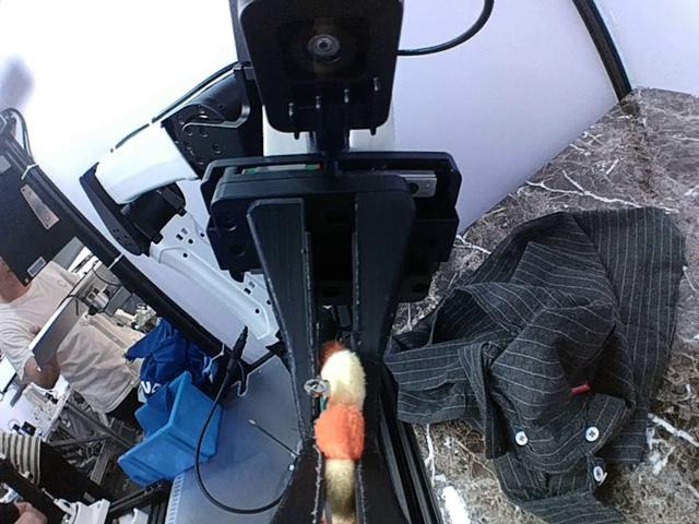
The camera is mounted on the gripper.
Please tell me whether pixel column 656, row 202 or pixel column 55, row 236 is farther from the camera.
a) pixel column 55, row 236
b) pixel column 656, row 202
a)
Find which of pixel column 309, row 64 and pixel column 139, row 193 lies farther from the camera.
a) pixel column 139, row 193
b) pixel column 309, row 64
a)
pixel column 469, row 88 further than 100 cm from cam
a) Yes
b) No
b)
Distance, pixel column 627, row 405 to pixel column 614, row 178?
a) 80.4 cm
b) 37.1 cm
b)
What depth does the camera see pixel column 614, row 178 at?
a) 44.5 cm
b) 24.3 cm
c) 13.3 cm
a)
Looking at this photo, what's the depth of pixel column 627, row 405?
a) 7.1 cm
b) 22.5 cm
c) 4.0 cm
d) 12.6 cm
b)
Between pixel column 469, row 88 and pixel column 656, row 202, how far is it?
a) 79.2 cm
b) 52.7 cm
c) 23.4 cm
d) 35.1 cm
d)
